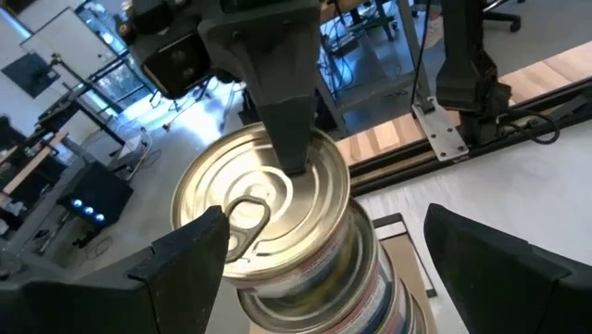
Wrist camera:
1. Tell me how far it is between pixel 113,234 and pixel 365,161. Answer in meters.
2.84 meters
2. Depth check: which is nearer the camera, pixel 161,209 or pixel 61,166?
Pixel 161,209
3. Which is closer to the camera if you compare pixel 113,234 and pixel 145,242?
Pixel 145,242
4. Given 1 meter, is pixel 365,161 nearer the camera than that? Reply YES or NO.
YES
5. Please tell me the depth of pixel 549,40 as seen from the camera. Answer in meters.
1.69 meters
